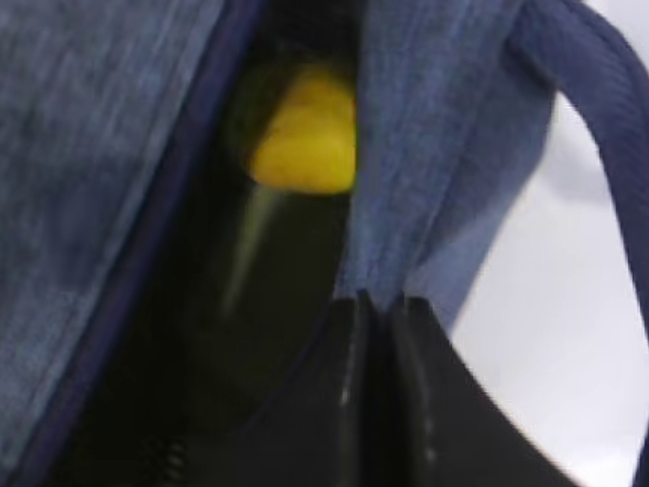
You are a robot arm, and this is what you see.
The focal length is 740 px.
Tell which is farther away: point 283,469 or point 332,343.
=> point 332,343
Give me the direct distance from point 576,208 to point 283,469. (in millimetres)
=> 271
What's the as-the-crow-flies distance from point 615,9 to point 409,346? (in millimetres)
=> 284
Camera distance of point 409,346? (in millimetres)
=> 99
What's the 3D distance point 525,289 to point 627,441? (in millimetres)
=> 74
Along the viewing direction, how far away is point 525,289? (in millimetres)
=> 319
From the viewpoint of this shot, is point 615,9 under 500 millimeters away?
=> yes
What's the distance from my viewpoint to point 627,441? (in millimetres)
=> 305
